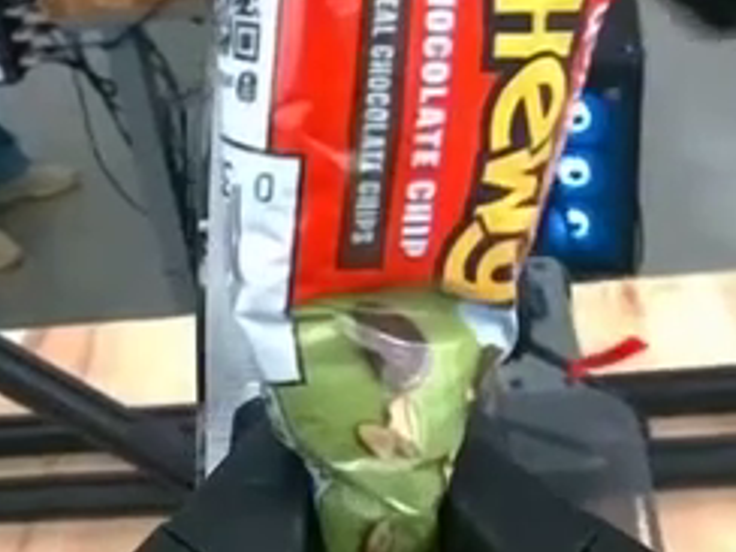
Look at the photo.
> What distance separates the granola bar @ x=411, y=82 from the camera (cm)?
7.9 centimetres
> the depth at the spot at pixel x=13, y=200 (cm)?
254.1 centimetres
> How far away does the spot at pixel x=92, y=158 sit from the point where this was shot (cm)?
263.0 centimetres
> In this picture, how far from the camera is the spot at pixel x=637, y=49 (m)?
1.813 metres
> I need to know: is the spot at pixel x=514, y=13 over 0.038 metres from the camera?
Yes
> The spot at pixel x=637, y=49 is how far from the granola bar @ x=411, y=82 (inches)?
72.5 inches
